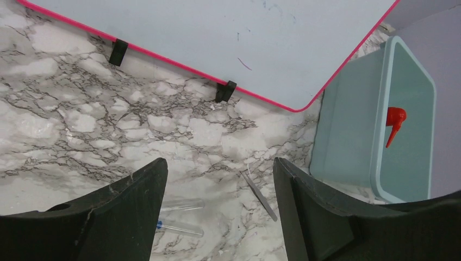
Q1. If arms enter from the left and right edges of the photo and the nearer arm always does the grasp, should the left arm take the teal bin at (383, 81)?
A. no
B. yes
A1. A

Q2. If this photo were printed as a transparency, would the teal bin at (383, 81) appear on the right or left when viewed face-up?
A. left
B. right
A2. B

